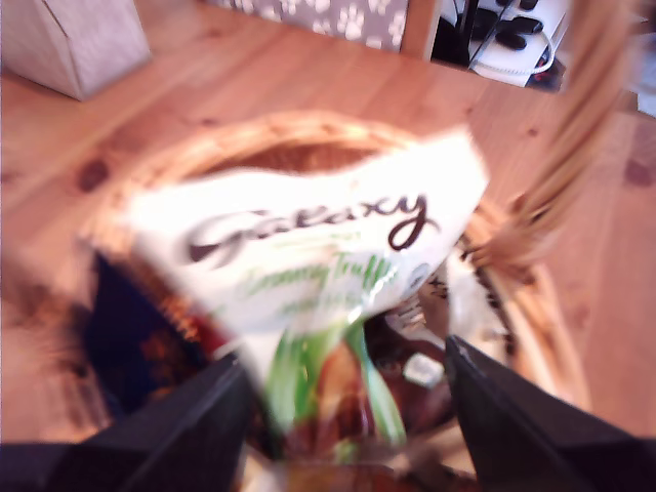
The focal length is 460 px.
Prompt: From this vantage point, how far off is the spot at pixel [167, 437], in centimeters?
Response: 8.2

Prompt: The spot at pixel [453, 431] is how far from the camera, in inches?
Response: 7.6

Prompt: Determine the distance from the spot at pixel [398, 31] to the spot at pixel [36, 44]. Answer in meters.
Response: 0.374

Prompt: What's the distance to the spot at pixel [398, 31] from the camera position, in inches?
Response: 20.7

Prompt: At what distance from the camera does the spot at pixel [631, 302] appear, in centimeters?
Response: 34.7

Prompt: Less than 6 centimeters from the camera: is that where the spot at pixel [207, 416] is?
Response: No

